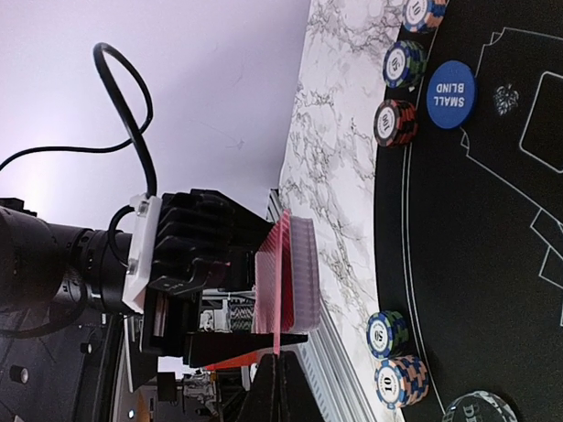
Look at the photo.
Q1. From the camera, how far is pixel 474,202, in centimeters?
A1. roughly 17.1 cm

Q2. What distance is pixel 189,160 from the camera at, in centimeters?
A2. roughly 65.0 cm

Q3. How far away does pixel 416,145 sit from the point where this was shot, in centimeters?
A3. roughly 23.0 cm

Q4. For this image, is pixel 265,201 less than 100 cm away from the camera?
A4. yes

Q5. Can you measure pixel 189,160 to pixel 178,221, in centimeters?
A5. roughly 57.4 cm

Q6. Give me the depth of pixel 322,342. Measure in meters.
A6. roughly 0.394 m

